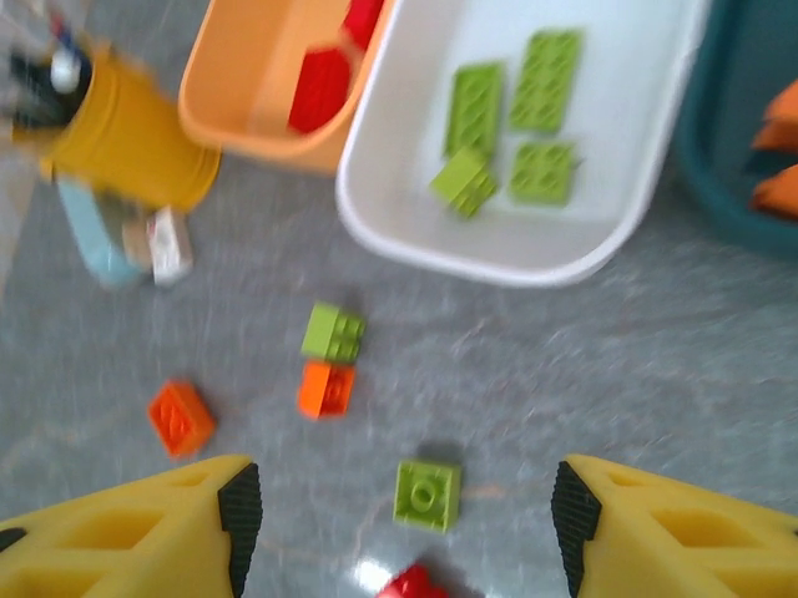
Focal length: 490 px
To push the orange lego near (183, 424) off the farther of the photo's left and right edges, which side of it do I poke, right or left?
left
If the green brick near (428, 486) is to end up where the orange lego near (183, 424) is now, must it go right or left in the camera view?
left
